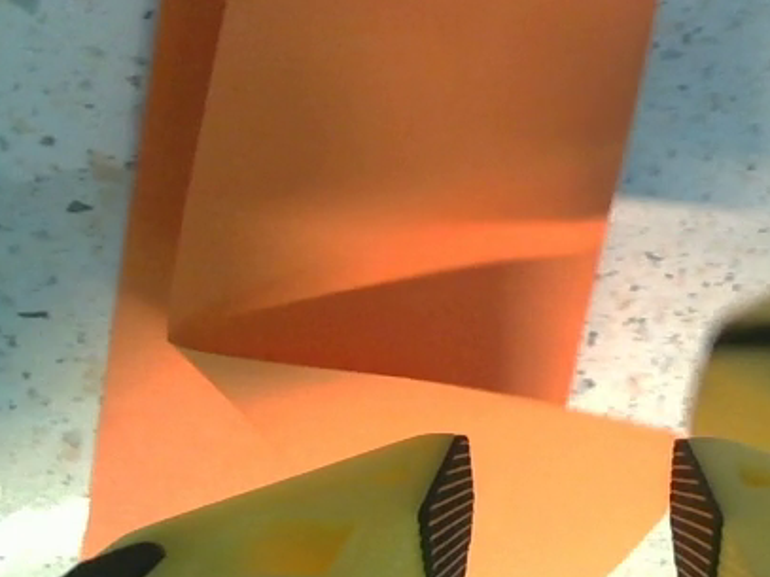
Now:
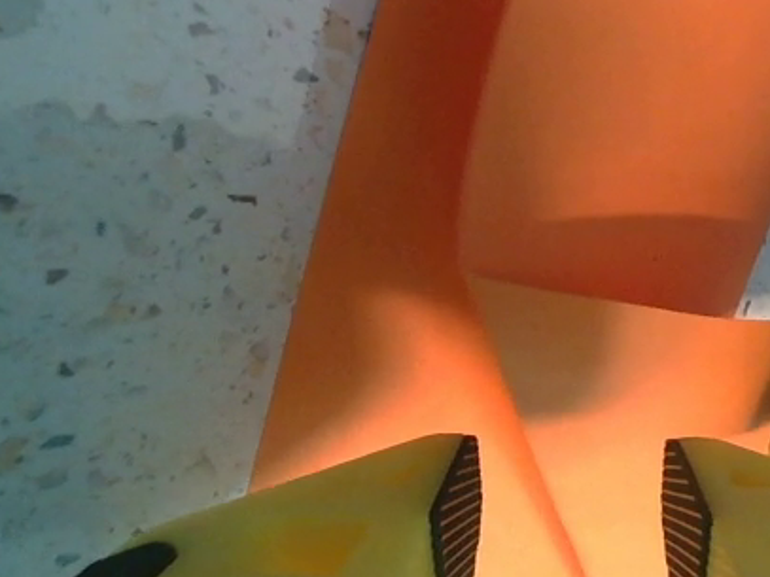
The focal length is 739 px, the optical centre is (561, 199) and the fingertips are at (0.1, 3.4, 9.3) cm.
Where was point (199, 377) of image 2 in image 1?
[15, 467]
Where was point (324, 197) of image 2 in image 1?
[115, 303]
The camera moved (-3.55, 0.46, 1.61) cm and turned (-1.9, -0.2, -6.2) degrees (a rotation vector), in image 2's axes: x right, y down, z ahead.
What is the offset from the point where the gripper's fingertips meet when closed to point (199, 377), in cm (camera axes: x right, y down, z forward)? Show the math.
Match in image 1: (15, 467)
Lens distortion: small
Without the rotation = (15, 467) rotated by (1.9, 0.2, 6.2) degrees = (0, 380)
Parallax in x = 0 - 199 = -199 px
Pixels from centre = 0 - 561 = -561 px
Depth = (focal length * move right - pixels from centre * move ahead) / parallax = (739 * (-3.55) - (-561) * 1.61) / (-199) = (-2623.45 - (-903.21)) / (-199) = -1720.24 / (-199) = 8.6 cm
Right of the camera = (x - centre x) * depth / focal length = (199 - 561) * 8.6 / 739 = -4.2 cm
Down from the camera = (y - centre y) * depth / focal length = (377 - 199) * 8.6 / 739 = 2.1 cm
From the fingertips = (right, down, depth) - fingertips = (-4.2, 2.1, 8.6) - (0.1, 3.4, 9.3) = (-4.3, -1.3, -0.7) cm
Would closing now pinch that exact spot? maybe
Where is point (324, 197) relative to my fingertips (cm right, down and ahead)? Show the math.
Match in image 1: (115, 303)
Lens distortion: small
Without the rotation = (115, 303) rotated by (1.9, 0.2, 6.2) degrees = (113, 230)
Parallax in x = 113 - 324 = -211 px
Pixels from centre = 113 - 561 = -448 px
Depth = (focal length * move right - pixels from centre * move ahead) / parallax = (739 * (-3.55) - (-448) * 1.61) / (-211) = (-2623.45 - (-721.28)) / (-211) = -1902.17 / (-211) = 9.0 cm
Right of the camera = (x - centre x) * depth / focal length = (324 - 561) * 9.0 / 739 = -2.9 cm
Down from the camera = (y - centre y) * depth / focal length = (197 - 199) * 9.0 / 739 = 0.0 cm
From the fingertips = (right, down, depth) - fingertips = (-2.9, 0.0, 9.0) - (0.1, 3.4, 9.3) = (-3.0, -3.4, -0.3) cm
Would closing now pinch that exact spot? no
